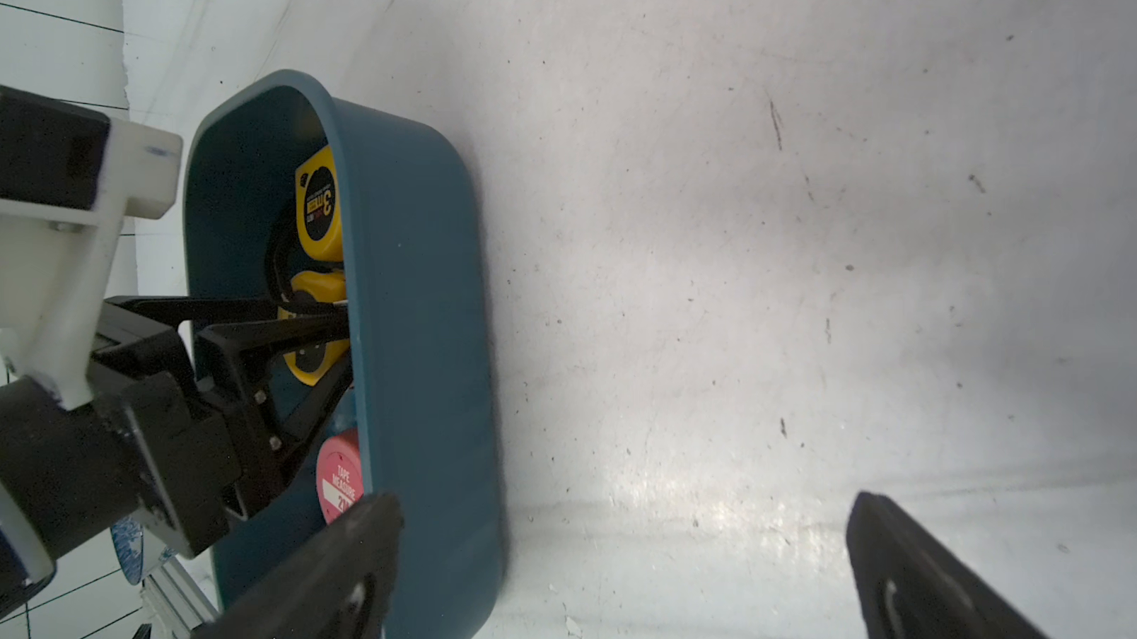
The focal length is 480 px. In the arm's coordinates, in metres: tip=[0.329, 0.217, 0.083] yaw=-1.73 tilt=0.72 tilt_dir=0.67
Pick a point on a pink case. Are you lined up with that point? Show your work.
Pink case: pixel (337, 479)
Where the gripper would land, going straight down: (742, 419)
Offset right in the image ≈ -0.209 m
Offset up in the image ≈ -0.062 m
Image right, in the arm's axes = (cos(yaw), sin(yaw)) = (cos(-1.73), sin(-1.73)) = (-0.159, -0.987)
Image up, in the arm's axes = (-sin(yaw), cos(yaw)) = (0.987, -0.159)
Move = offset right × image right + offset up × image up = -0.209 × (-0.159, -0.987) + (-0.062) × (0.987, -0.159) = (-0.028, 0.216) m
Target = tip + move = (0.329, 0.217) + (-0.028, 0.216) = (0.301, 0.433) m
Distance to move = √((-0.028)² + 0.216²) = 0.218 m
Lined up (within 0.02 m)? 0.218 ≥ 0.02, so no
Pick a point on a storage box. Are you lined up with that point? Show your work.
Storage box: pixel (420, 339)
Where the gripper would land, going straight down: (742, 419)
Offset right in the image ≈ -0.105 m
Offset up in the image ≈ 0.021 m
Image right, in the arm's axes = (cos(yaw), sin(yaw)) = (cos(-1.73), sin(-1.73)) = (-0.159, -0.987)
Image up, in the arm's axes = (-sin(yaw), cos(yaw)) = (0.987, -0.159)
Move = offset right × image right + offset up × image up = -0.105 × (-0.159, -0.987) + 0.021 × (0.987, -0.159) = (0.037, 0.100) m
Target = tip + move = (0.329, 0.217) + (0.037, 0.100) = (0.366, 0.317) m
Distance to move = √(0.037² + 0.100²) = 0.107 m
Lined up (within 0.02 m)? 0.107 ≥ 0.02, so no
